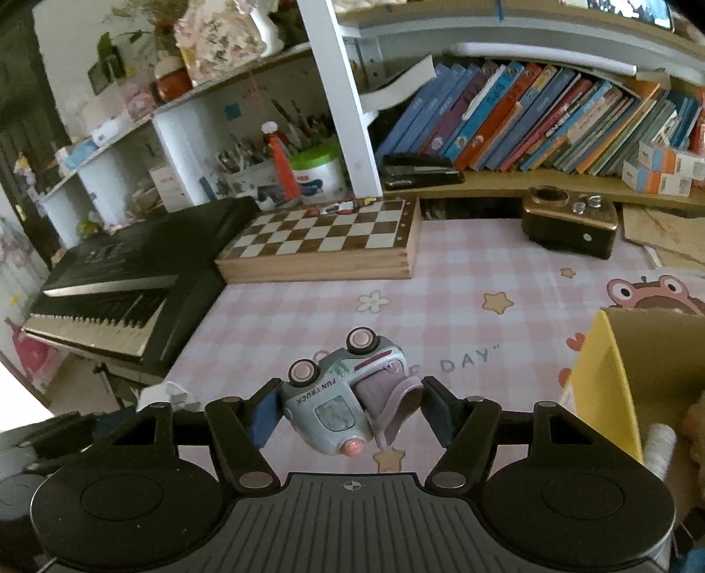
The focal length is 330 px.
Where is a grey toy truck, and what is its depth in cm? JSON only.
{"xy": [339, 388], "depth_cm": 11.9}
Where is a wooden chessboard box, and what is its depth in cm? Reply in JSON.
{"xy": [326, 246], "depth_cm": 40.3}
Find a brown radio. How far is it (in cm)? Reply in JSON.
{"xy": [571, 225], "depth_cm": 33.2}
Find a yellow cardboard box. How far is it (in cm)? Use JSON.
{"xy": [625, 388], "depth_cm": 11.4}
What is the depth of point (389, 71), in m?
0.56
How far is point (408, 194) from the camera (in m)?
0.47
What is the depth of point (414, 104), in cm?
44.5
